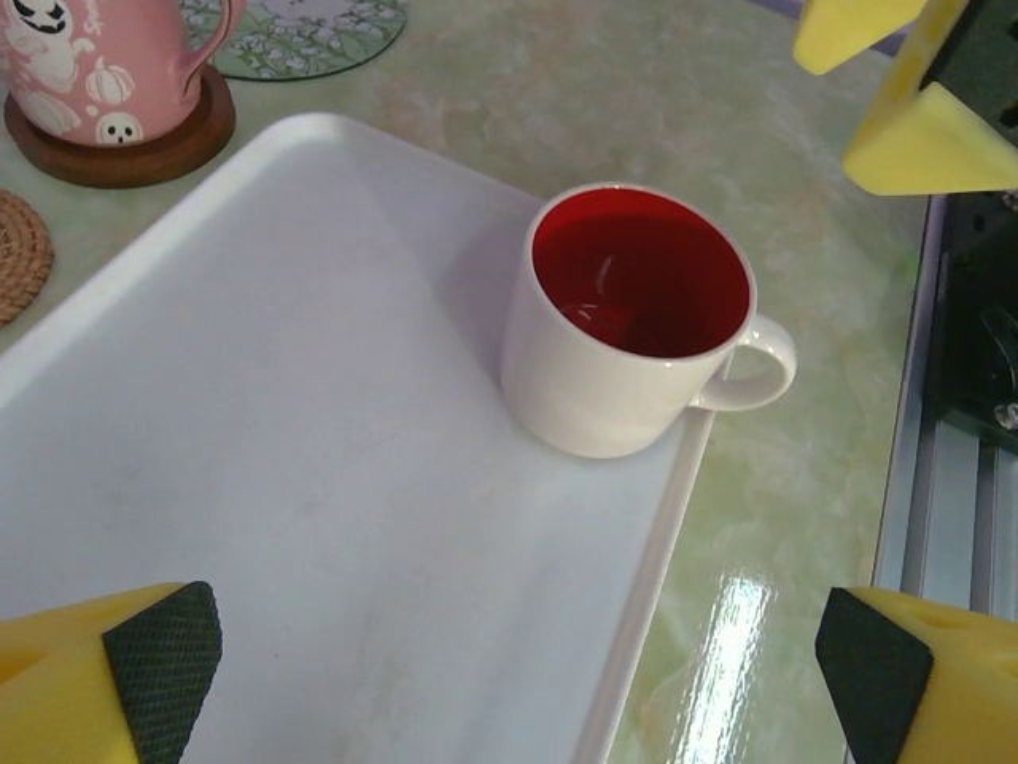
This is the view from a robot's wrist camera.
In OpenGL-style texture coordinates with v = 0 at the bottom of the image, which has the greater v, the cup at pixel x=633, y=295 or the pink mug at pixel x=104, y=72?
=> the pink mug
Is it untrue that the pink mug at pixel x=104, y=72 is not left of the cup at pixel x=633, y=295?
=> yes
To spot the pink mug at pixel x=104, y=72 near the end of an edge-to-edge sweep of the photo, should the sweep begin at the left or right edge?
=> right
